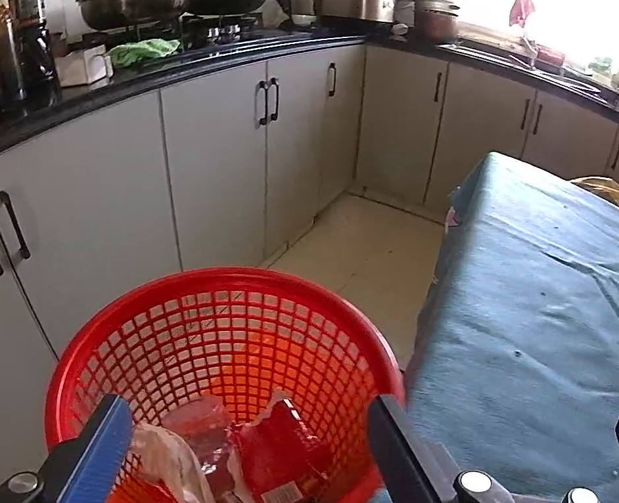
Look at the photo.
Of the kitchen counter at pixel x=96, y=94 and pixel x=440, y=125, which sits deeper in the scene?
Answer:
That would be pixel x=440, y=125.
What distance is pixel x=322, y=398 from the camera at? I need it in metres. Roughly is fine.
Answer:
Around 0.28 metres.
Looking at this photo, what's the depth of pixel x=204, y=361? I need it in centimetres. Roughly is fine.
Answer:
Estimated at 31 centimetres.
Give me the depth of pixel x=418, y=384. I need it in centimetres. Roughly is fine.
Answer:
Somewhere near 23 centimetres.
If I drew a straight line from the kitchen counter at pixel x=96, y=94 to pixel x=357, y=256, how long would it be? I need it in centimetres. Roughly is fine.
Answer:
Around 115 centimetres.
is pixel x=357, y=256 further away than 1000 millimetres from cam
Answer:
yes
